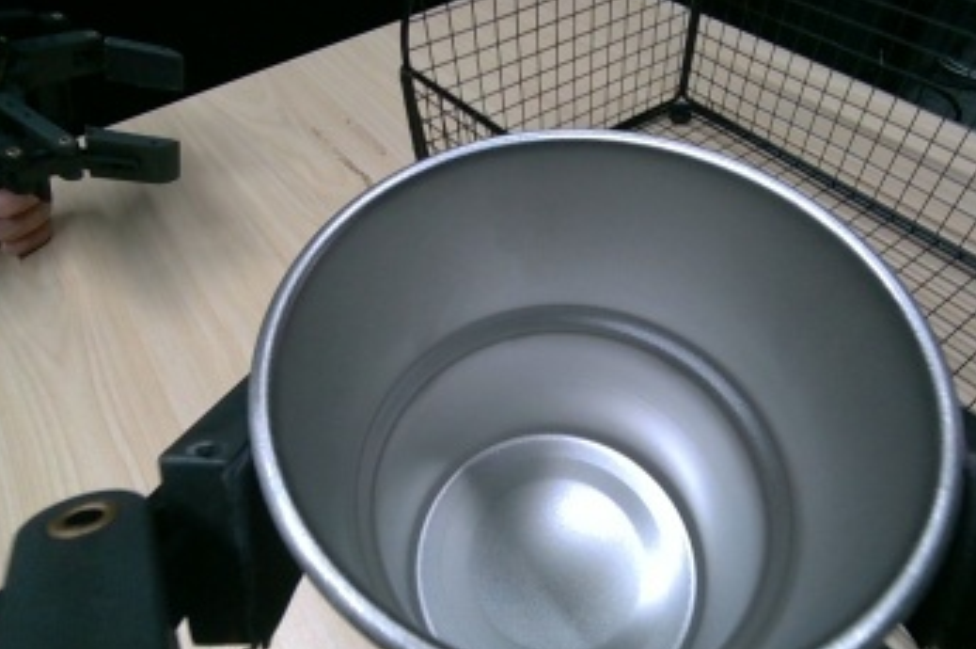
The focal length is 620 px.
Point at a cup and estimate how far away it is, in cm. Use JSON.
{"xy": [605, 413], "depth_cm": 11.3}
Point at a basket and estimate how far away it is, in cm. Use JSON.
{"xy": [760, 102], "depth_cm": 42.9}
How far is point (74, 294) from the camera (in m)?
0.345
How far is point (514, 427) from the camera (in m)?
0.116
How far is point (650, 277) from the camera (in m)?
0.096
